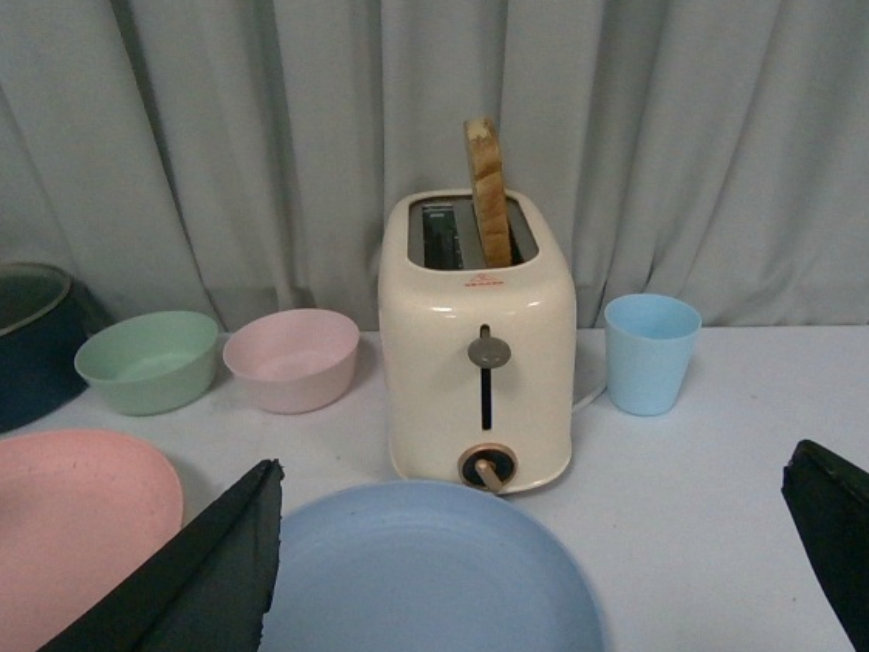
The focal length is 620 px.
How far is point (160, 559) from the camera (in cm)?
7.8
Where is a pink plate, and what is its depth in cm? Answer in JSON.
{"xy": [67, 510], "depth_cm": 43.2}
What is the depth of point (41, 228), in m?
0.56
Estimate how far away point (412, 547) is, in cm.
39.6
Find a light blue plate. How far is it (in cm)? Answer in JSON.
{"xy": [415, 584], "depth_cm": 37.3}
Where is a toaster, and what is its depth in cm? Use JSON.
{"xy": [477, 339], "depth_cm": 35.9}
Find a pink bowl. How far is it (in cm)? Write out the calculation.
Pixel: (291, 360)
Opposite edges: (225, 360), (355, 360)
Span in the image = 355 − 225 = 130 px
Actual span ≈ 11.2 cm
Distance from the camera = focal length × actual span ÷ span in the image = 620 × 11.2 ÷ 130 = 53.4 cm
